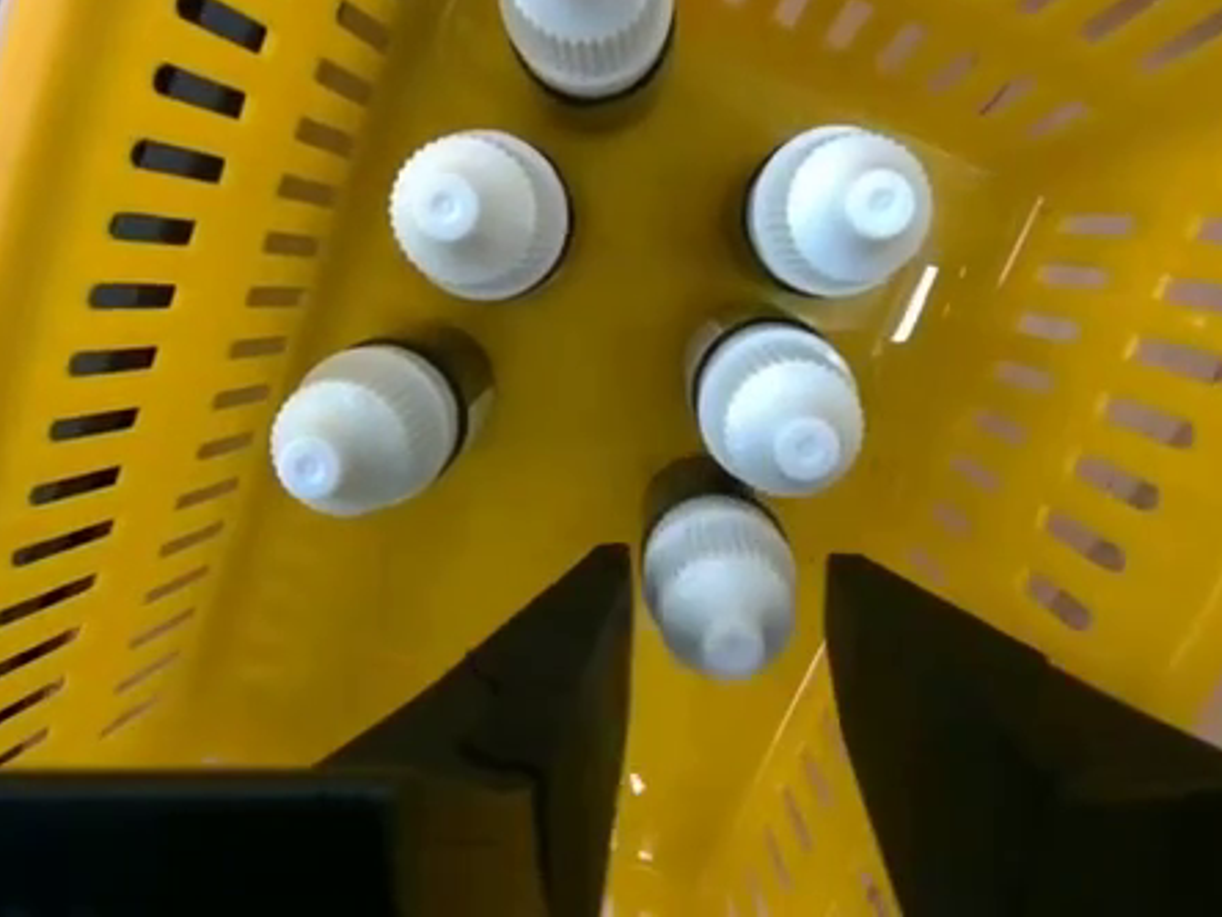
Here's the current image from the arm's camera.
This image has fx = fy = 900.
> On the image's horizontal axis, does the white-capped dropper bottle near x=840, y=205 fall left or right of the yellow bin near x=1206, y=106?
left
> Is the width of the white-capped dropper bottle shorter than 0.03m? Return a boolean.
True
